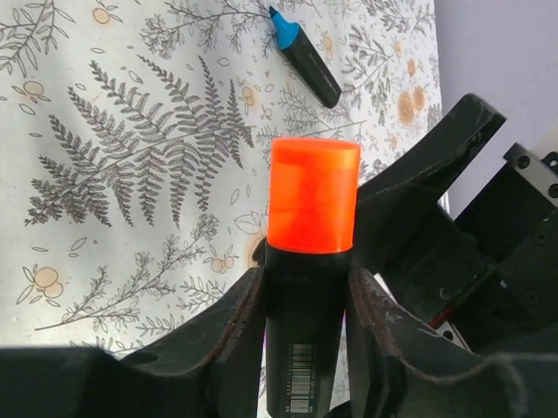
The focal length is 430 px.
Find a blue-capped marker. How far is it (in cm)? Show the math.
Position in the image: (306, 56)
Edges: (269, 7), (335, 105)
Span in the image = √((335 − 269)² + (105 − 7)²) = 118 px
Real span ≈ 9.6 cm
Depth = focal length × real span / span in the image = 430 × 9.6 / 118 = 35.0 cm
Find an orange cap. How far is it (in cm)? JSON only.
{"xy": [314, 209], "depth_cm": 12.5}
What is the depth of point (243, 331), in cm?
9.9
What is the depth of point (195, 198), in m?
0.275
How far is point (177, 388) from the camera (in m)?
0.055
